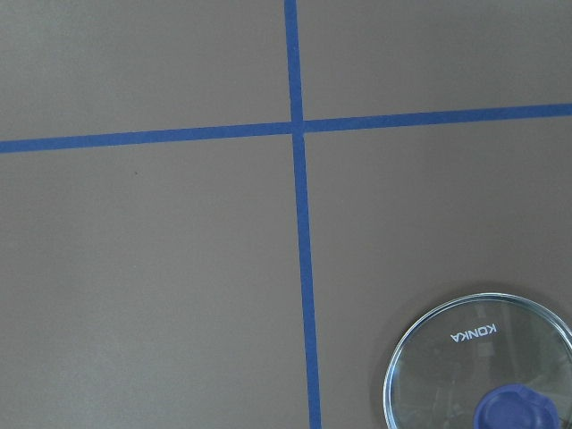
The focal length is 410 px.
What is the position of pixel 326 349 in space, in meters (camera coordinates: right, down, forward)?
(0.035, 0.115, 0.358)

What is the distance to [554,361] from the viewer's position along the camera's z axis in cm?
35.0

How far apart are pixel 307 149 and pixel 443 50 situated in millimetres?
138

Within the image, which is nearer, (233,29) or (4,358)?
(233,29)

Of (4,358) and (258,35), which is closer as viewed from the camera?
(258,35)

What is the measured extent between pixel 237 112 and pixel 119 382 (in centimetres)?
25.6

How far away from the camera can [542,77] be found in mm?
339

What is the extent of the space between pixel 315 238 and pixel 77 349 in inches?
9.06

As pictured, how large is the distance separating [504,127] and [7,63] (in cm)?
42.1

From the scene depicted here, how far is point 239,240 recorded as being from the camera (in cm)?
35.4

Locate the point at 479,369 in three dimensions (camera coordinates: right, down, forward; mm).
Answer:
(165, 131, 353)

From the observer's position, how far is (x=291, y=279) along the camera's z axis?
0.35m

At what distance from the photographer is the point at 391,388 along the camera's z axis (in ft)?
1.16

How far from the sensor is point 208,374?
36.2 cm

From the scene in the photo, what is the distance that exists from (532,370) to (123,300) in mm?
355

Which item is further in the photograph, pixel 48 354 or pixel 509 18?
pixel 48 354

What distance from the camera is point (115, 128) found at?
35.1cm

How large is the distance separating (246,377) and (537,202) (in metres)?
0.29

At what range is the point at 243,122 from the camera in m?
0.35

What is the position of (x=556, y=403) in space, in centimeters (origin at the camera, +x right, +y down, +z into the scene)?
(23.1, 16.0, 35.2)

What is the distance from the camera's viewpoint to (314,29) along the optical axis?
0.34 meters
